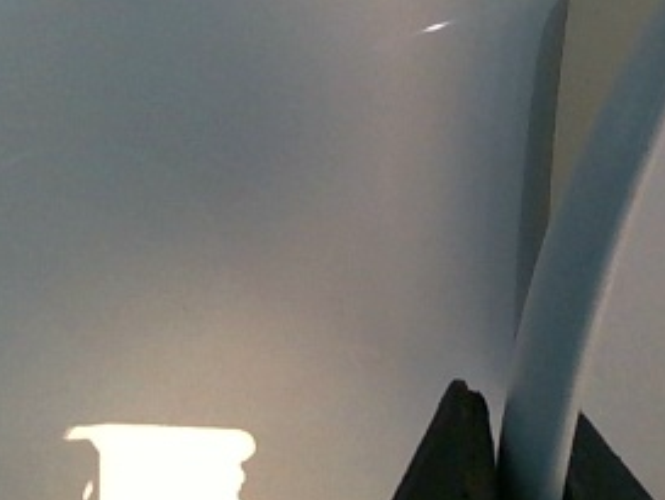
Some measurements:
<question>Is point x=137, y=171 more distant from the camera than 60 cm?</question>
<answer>no</answer>
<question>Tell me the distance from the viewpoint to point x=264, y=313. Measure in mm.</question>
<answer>407 mm</answer>
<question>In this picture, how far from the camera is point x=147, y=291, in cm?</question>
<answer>38.7 cm</answer>
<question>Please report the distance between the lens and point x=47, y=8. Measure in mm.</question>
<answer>373 mm</answer>
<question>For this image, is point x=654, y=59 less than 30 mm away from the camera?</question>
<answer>no</answer>
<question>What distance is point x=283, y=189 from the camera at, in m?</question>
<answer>0.413 m</answer>
